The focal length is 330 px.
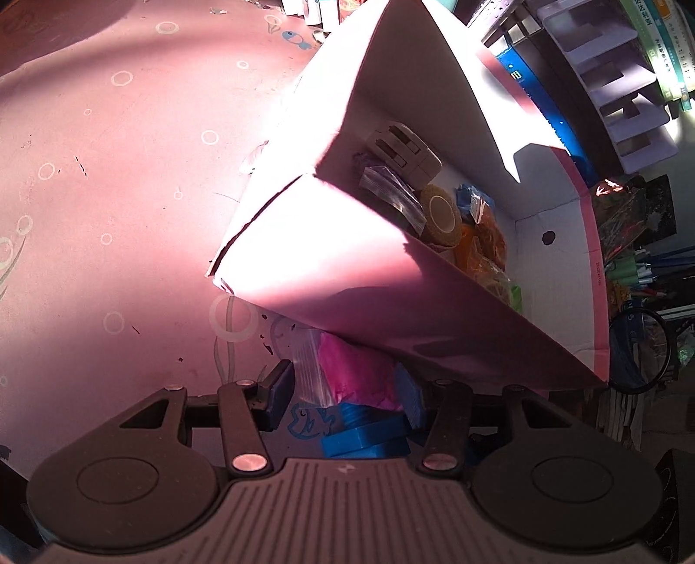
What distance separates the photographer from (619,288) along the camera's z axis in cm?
41.5

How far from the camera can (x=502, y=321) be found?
0.106 m

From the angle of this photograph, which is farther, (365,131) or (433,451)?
(365,131)

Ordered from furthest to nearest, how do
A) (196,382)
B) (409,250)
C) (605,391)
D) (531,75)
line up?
(605,391) > (531,75) > (196,382) > (409,250)

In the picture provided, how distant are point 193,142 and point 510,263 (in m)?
0.310

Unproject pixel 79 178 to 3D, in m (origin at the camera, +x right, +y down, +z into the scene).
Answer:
(-0.133, -0.056, 0.115)

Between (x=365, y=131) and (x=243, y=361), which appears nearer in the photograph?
(x=243, y=361)

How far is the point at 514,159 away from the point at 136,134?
30.1 centimetres

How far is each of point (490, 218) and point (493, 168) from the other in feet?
0.234

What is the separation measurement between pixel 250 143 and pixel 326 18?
16.7 centimetres

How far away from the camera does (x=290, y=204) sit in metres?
0.075

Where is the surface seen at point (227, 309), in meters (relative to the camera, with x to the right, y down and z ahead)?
(-0.058, 0.010, 0.153)

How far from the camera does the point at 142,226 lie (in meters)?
0.134

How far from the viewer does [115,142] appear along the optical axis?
0.419ft

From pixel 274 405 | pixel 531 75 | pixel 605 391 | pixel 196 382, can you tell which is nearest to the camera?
pixel 274 405

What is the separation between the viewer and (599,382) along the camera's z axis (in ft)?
0.575

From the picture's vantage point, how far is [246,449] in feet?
0.209

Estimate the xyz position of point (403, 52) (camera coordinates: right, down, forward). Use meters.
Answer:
(0.043, -0.175, 0.191)

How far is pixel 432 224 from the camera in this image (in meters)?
0.208

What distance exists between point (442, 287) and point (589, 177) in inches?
14.16

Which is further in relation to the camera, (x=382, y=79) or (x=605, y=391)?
(x=605, y=391)

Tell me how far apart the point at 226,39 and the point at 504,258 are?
0.947 ft

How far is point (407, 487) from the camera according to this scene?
0.052 m
